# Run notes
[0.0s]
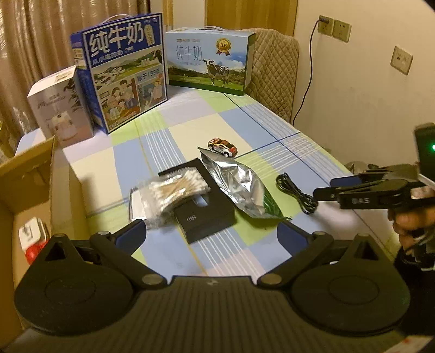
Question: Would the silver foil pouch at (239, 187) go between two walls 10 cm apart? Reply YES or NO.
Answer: YES

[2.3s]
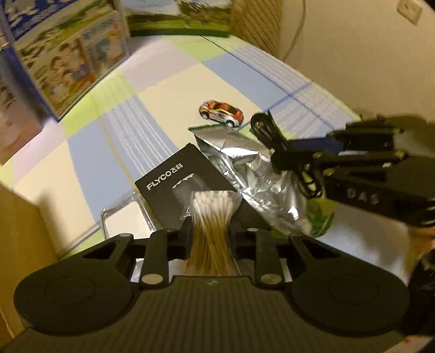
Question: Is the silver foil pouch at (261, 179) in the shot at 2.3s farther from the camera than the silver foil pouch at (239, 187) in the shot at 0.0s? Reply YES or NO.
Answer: NO

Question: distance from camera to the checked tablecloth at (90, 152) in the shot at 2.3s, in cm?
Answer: 26.6 cm

